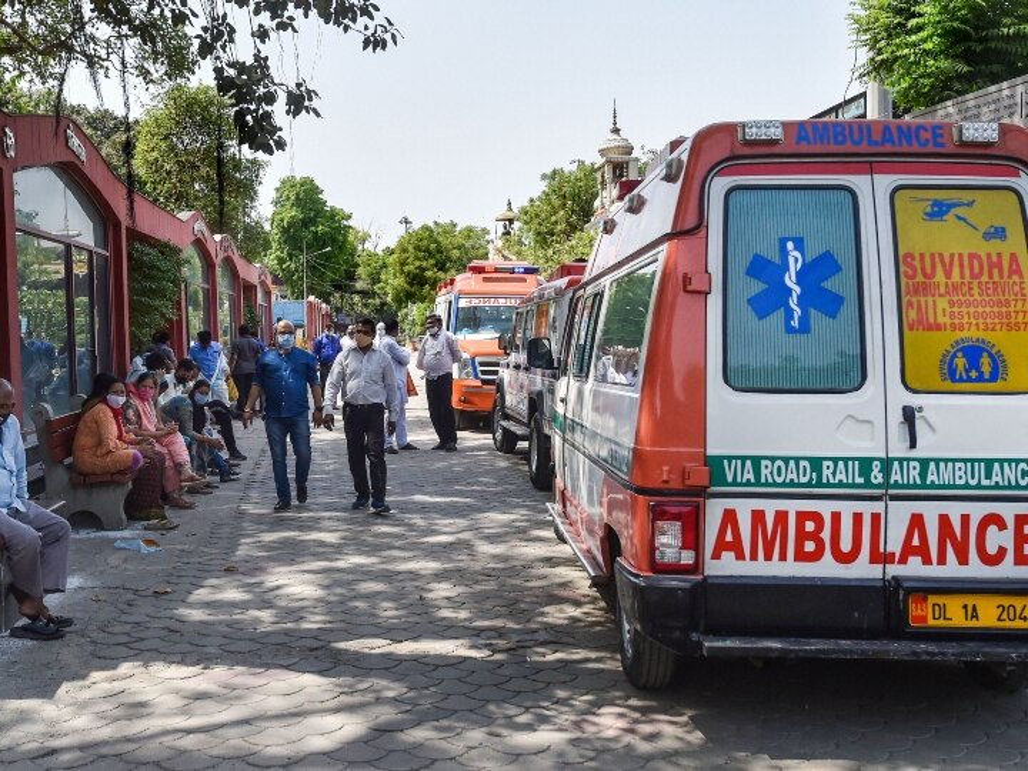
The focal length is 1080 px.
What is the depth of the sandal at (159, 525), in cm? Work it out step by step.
Edge pixels: (143, 528), (178, 524)
Physical size ~ 31.2 cm
Size in the image = sqrt((178 - 143)**2 + (528 - 524)**2) = 35 px
Distance from the camera = focal length * physical size / size in the image = 1080 * 31.2 / 35 = 962.7 cm
